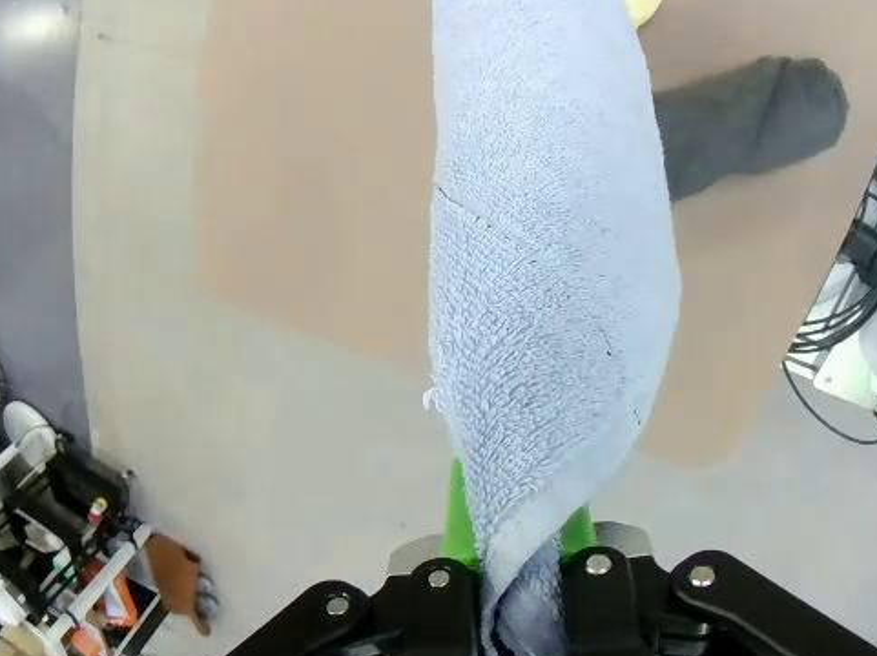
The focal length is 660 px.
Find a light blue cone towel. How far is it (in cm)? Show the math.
Pixel: (551, 268)
Endpoints: (429, 300), (677, 304)
Span in pixels = √((677 - 429)² + (304 - 300)²) = 248 px
Physical span ≈ 5.6 cm
Depth = focal length × physical span / span in pixels = 660 × 5.6 / 248 = 14.9 cm
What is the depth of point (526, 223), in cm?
14.0
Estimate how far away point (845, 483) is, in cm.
147.3
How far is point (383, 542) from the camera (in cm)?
208.1
